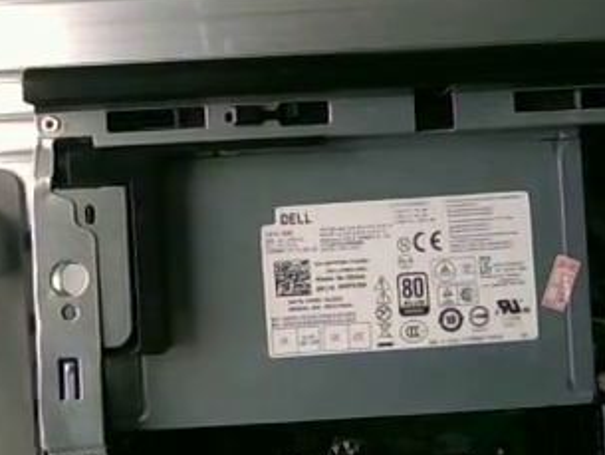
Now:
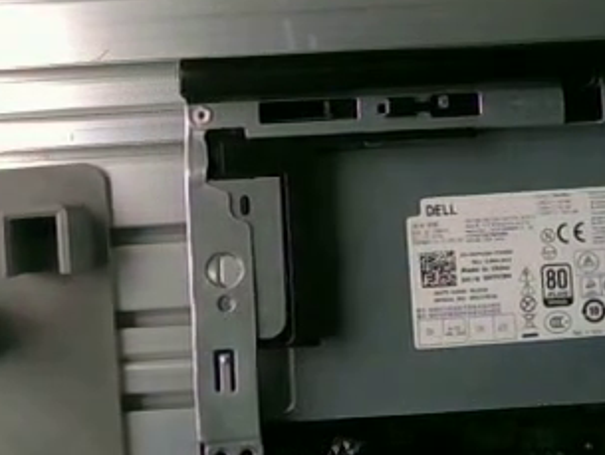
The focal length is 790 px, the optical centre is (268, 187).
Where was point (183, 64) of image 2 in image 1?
[30, 73]
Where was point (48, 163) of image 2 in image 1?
out of view
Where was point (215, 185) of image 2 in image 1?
[60, 194]
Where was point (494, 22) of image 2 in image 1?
[411, 27]
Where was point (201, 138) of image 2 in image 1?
[49, 146]
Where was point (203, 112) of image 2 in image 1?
[51, 121]
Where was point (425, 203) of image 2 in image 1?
[280, 212]
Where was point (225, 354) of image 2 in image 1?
[69, 363]
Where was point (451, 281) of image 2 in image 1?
[305, 289]
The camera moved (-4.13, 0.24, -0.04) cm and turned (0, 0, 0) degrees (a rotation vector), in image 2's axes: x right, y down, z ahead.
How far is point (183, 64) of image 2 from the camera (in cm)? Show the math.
Same point in image 1: (30, 73)
Lens distortion: small
Corrected for the turn = (30, 73) rotated by (0, 0, 0) degrees = (30, 73)
Shift in x = 30 - 183 = -153 px
Pixels from centre = 30 - 268 = -238 px
Depth = (focal length × move right - pixels from centre × move ahead) / shift = (790 × (-4.13) - (-238) × (-0.04)) / (-153) = (-3262.7 - 9.52) / (-153) = -3272.22 / (-153) = 21.4 cm
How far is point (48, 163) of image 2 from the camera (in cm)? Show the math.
Same point in image 1: out of view, so can't triangulate
Depth by eye ≈ 37.8 cm
